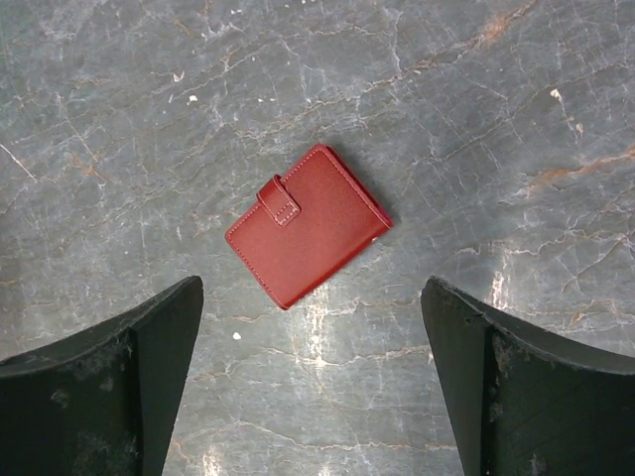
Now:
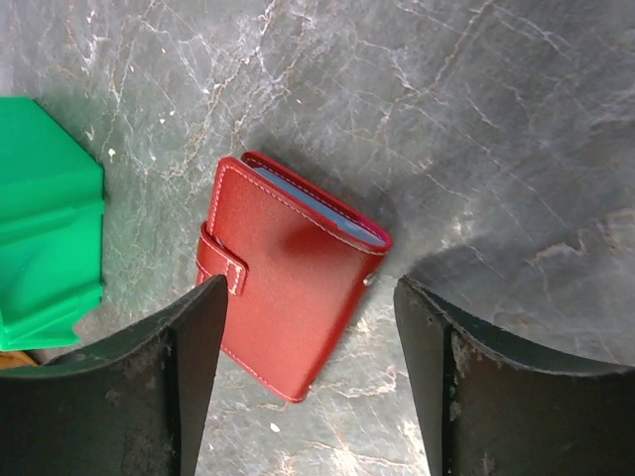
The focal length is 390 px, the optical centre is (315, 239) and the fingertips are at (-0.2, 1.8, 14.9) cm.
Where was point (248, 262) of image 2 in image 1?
[302, 207]
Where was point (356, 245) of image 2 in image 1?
[378, 218]
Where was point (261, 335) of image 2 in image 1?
[280, 258]
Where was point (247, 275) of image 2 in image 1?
[298, 215]
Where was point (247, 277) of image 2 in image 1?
[297, 216]
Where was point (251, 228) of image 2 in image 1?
[314, 188]
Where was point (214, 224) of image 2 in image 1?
[289, 178]
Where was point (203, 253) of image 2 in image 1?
[268, 193]
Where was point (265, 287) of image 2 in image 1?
[305, 226]
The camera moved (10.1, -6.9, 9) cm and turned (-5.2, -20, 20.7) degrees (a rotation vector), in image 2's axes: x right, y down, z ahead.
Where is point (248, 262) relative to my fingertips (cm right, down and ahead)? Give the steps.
In image 1: (302, 207)
Lens distortion: small
With the camera's turn undone = (302, 207) rotated by (5.2, 20, -20.7) degrees = (422, 151)
Parallax in x = 422 - 248 = 174 px
Pixels from centre = 422 - 315 = 107 px
Depth = (focal length * move right - pixels from centre * move ahead) / parallax = (390 * 10.1 - 107 * 9) / 174 = (3939 - 963) / 174 = 2976 / 174 = 17.1 cm
Right of the camera = (x - centre x) * depth / focal length = (248 - 315) * 17.1 / 390 = -2.9 cm
Down from the camera = (y - centre y) * depth / focal length = (262 - 239) * 17.1 / 390 = 1.0 cm
Offset = (right, down, depth) - fingertips = (-2.9, 1.0, 17.1) - (-0.2, 1.8, 14.9) = (-2.7, -0.8, 2.2) cm
Is that point where the fingertips would close? no
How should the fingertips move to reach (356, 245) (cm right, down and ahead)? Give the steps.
In image 1: (378, 218)
Lens distortion: small
With the camera's turn undone = (378, 218) rotated by (5.2, 20, -20.7) degrees = (510, 127)
Parallax in x = 510 - 356 = 154 px
Pixels from centre = 510 - 315 = 195 px
Depth = (focal length * move right - pixels from centre * move ahead) / parallax = (390 * 10.1 - 195 * 9) / 154 = (3939 - 1755) / 154 = 2184 / 154 = 14.2 cm
Right of the camera = (x - centre x) * depth / focal length = (356 - 315) * 14.2 / 390 = 1.5 cm
Down from the camera = (y - centre y) * depth / focal length = (245 - 239) * 14.2 / 390 = 0.2 cm
Offset = (right, down, depth) - fingertips = (1.5, 0.2, 14.2) - (-0.2, 1.8, 14.9) = (1.7, -1.6, -0.7) cm
Is that point where the fingertips would close? maybe
